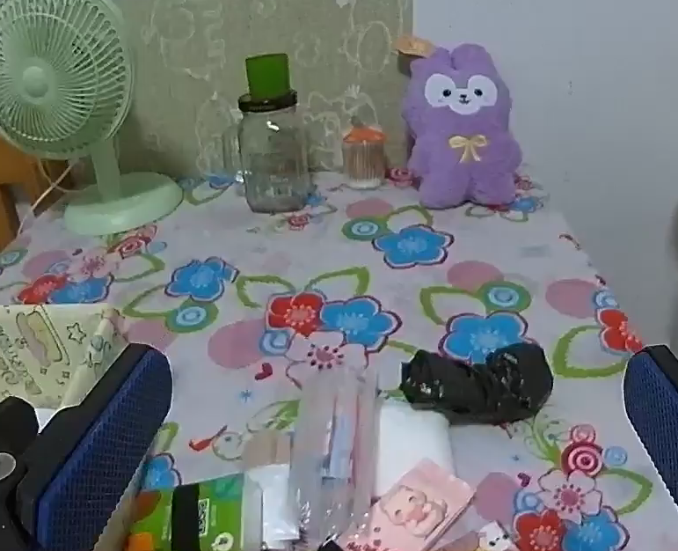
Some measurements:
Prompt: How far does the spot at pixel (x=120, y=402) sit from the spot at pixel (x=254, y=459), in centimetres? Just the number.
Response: 24.5

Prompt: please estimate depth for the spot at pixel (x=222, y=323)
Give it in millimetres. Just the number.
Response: 471

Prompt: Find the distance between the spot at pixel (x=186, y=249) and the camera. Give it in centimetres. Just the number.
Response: 59.6

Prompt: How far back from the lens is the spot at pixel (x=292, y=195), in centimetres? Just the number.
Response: 65.4

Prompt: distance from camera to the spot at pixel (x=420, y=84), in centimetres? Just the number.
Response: 64.4

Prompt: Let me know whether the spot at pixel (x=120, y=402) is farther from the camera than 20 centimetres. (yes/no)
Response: No

